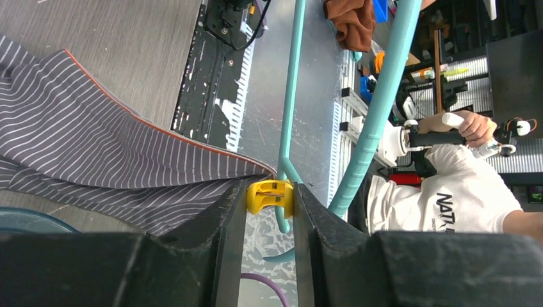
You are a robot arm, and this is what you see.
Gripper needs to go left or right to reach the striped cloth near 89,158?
left
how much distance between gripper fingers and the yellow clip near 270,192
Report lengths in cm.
1.5 centimeters
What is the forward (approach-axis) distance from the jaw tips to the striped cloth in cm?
11.7 centimeters
